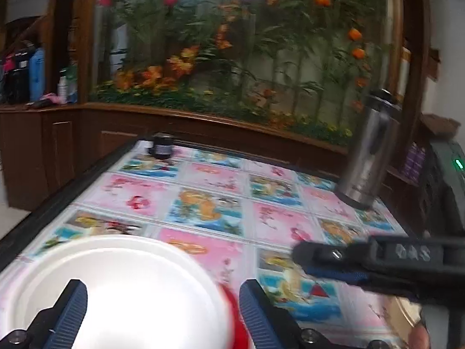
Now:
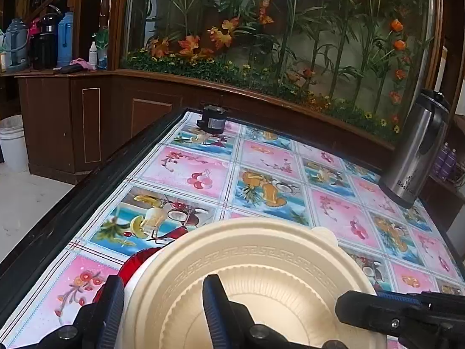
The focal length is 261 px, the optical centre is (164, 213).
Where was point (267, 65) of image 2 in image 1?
[227, 89]
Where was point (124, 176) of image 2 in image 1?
[70, 202]
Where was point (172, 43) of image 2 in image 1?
[137, 75]
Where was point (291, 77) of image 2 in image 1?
[252, 98]
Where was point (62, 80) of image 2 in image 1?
[34, 115]
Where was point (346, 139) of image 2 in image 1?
[311, 153]
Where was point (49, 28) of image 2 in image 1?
[22, 64]
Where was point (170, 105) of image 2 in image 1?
[136, 135]
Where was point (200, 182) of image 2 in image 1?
[139, 203]
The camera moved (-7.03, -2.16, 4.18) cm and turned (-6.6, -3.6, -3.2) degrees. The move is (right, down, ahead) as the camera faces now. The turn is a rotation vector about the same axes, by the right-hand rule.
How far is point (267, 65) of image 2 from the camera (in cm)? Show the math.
In image 1: (227, 89)
Lens distortion: too large to triangulate
Estimated depth ≈ 111.5 cm
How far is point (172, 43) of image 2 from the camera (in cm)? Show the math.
In image 1: (137, 75)
Lens distortion: too large to triangulate
Estimated depth ≈ 117.0 cm
